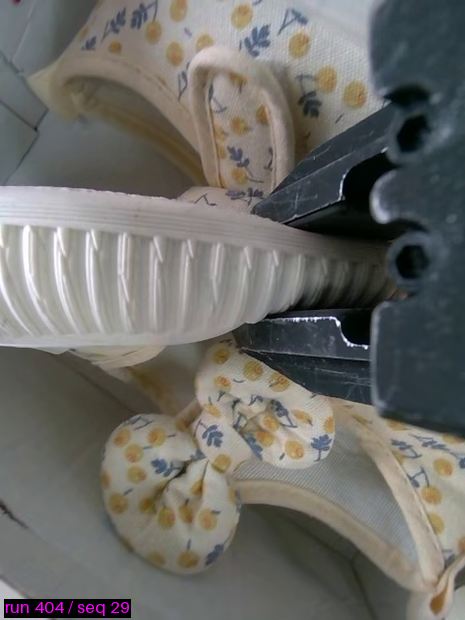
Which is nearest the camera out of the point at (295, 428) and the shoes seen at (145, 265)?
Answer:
the shoes seen at (145, 265)
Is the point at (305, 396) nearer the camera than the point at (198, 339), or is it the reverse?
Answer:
the point at (198, 339)
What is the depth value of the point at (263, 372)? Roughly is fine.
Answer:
4 inches
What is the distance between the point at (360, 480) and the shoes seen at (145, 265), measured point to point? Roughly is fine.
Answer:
4 inches
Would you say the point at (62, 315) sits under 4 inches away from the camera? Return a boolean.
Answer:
true
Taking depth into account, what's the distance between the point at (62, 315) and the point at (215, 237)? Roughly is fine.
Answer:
1 inch
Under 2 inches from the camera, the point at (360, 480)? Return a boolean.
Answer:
false
